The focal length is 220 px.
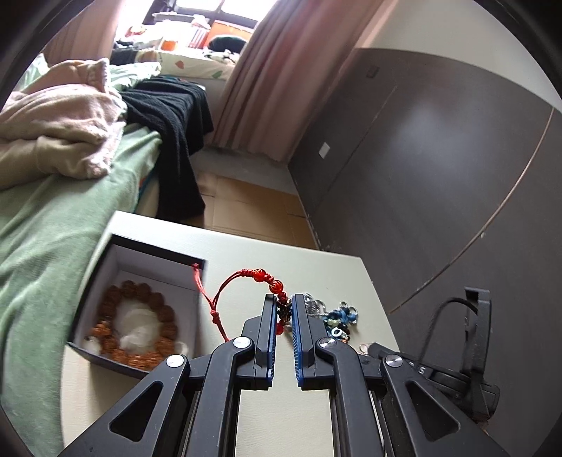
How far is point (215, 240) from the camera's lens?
286 millimetres

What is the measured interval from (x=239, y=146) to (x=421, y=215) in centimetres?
127.6

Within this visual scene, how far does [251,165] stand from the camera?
1443 mm

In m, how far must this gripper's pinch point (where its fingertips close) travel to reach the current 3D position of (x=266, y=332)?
0.049

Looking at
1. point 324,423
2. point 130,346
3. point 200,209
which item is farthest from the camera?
point 200,209

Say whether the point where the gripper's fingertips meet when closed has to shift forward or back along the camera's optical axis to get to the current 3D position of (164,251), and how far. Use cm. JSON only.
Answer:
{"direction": "forward", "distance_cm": 4.7}

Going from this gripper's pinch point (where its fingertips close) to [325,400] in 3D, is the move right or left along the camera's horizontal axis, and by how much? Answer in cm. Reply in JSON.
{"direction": "right", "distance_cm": 4.7}

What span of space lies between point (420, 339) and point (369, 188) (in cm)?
62.3

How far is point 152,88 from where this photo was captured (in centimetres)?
64.8

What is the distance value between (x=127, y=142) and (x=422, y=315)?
0.914m

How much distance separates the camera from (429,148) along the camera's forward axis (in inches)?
22.99

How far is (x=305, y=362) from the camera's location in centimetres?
7.2

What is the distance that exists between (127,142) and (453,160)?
2.995 feet

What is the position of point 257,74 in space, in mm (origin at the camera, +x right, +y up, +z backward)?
(-156, 1074, -1049)

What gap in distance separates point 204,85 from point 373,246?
4.634ft

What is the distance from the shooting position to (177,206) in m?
0.730

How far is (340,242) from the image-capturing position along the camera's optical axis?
0.972 meters

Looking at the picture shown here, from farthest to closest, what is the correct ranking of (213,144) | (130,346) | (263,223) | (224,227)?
(213,144) → (263,223) → (224,227) → (130,346)

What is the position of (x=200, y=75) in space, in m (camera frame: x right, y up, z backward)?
(-0.551, 1.137, -1.046)

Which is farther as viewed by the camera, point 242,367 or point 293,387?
point 293,387

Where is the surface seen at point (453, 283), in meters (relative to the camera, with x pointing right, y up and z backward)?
(0.486, -0.110, -0.467)

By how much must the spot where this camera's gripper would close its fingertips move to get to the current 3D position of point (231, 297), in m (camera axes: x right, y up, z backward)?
(-0.059, -0.026, -0.109)

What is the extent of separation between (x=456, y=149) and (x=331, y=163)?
731 mm

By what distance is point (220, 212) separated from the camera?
992 mm

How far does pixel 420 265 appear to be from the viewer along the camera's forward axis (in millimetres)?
585

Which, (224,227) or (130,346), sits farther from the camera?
(224,227)

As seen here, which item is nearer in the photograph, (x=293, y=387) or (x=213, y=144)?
(x=293, y=387)
